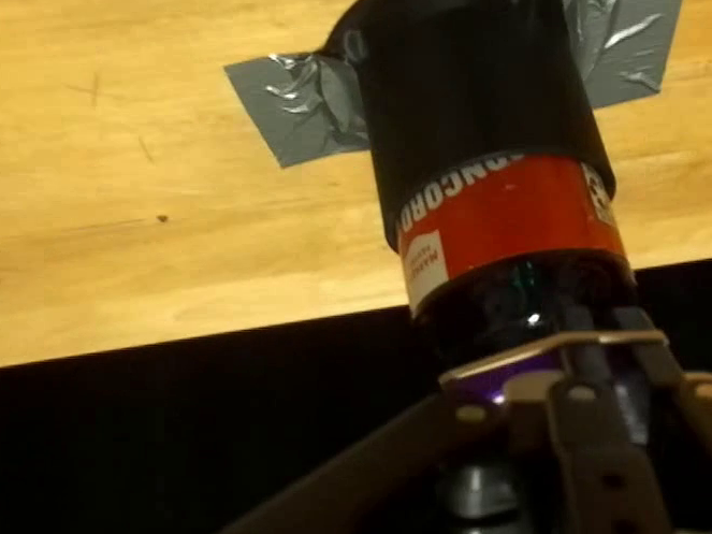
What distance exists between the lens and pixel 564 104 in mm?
239

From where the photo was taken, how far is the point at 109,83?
28.3 cm

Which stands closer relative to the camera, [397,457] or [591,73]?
[397,457]

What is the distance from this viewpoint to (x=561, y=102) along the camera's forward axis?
23.9cm

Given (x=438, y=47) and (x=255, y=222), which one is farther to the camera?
(x=255, y=222)

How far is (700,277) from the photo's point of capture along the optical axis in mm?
789

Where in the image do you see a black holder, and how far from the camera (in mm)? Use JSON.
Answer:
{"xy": [467, 71], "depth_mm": 238}

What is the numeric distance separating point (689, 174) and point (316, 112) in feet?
0.697

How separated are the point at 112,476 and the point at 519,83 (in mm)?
564

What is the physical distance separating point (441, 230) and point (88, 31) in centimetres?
13.0

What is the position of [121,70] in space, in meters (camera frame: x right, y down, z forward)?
(-0.078, -0.067, 0.278)

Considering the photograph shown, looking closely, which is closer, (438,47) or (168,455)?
(438,47)

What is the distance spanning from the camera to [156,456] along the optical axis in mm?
697

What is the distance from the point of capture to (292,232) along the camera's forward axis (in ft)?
1.318

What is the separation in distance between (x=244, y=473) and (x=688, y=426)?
61.1cm

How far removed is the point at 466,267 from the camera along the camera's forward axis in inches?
8.50

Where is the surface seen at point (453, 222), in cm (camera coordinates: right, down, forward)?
(2.8, -1.3, 22.2)

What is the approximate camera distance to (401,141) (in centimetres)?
24.4

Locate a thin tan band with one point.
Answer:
(521, 356)
